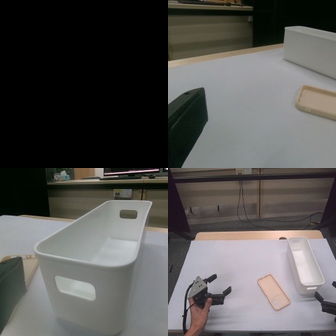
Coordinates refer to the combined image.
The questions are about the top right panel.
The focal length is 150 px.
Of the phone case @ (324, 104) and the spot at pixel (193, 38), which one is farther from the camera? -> spot at pixel (193, 38)
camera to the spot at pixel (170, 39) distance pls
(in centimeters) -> 134.5
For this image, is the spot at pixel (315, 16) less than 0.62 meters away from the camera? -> No
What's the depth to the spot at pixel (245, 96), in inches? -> 11.3
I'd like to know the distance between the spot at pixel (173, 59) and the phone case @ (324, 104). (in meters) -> 1.456
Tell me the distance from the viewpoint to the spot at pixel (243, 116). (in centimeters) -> 23.9
